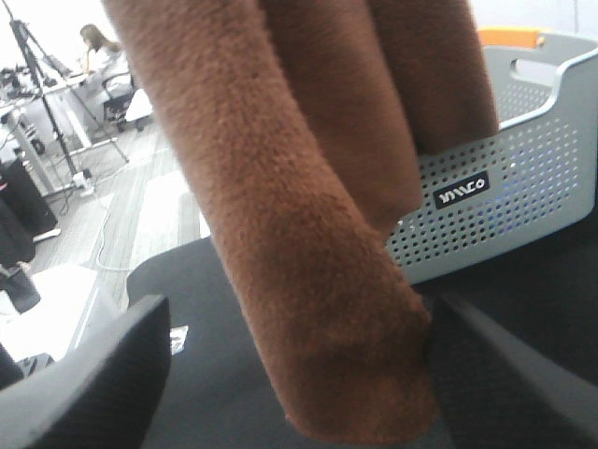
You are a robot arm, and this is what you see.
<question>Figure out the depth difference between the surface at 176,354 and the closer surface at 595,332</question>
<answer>About 0.140 metres further away.</answer>
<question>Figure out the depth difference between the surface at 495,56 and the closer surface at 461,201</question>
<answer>About 0.217 metres further away.</answer>
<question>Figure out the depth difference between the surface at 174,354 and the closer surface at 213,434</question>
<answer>About 0.114 metres further away.</answer>
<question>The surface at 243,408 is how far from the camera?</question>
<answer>Looks like 0.470 metres.</answer>
